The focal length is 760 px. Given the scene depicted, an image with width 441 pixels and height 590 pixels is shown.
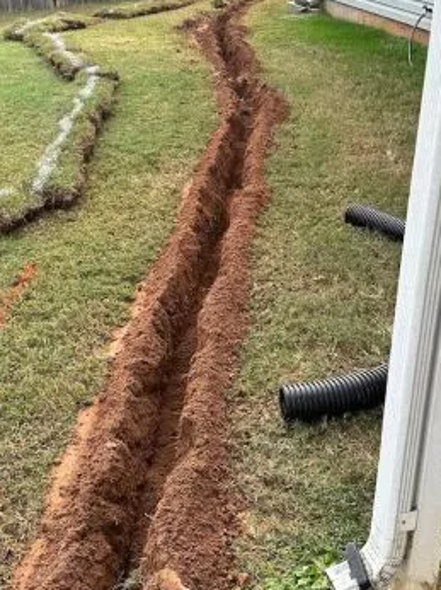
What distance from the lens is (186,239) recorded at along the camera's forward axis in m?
5.22

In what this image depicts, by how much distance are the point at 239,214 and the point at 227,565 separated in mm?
3132

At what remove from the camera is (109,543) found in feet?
10.3

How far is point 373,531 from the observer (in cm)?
263

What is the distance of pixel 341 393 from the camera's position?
352 centimetres

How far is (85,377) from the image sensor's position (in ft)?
12.9

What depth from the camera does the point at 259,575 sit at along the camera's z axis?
281 centimetres

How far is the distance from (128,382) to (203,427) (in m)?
0.55

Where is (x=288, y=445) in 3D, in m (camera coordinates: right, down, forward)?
(0.30, 0.67, 3.43)

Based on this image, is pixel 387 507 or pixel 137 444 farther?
pixel 137 444

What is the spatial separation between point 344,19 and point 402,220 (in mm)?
8303

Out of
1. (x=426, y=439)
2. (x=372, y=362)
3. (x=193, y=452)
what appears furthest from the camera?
(x=372, y=362)

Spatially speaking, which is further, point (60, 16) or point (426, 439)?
point (60, 16)

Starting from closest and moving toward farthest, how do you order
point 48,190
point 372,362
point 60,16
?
point 372,362 < point 48,190 < point 60,16

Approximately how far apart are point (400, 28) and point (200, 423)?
8893mm

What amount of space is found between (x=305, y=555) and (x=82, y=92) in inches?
255

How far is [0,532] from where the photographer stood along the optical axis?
3.06m

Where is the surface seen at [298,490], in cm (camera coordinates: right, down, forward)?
(32, 80, 318)

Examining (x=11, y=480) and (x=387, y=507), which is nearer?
(x=387, y=507)

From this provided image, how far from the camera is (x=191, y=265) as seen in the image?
5.05m

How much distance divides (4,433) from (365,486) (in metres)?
1.67

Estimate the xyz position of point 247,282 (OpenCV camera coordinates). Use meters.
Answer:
(0.17, -0.08, 4.73)

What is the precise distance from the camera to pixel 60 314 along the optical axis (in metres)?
4.46
